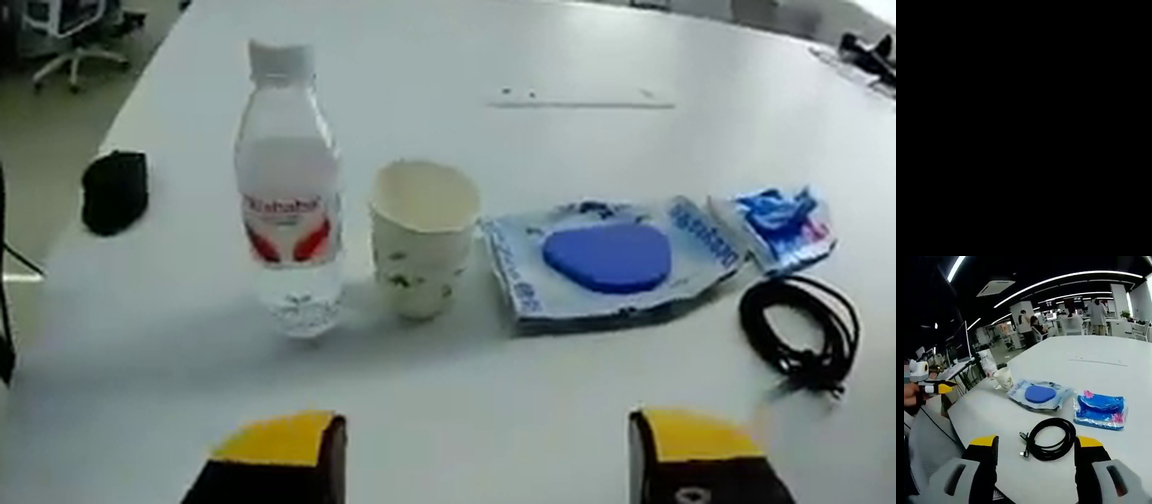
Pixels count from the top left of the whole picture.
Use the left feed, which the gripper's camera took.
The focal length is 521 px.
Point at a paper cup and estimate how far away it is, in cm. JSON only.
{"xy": [423, 236], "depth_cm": 27.4}
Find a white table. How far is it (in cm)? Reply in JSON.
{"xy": [500, 56], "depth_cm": 78.1}
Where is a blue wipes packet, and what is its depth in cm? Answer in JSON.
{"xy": [771, 223], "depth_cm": 44.8}
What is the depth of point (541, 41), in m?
0.882
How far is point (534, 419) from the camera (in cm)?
27.2
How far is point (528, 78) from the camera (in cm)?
71.4
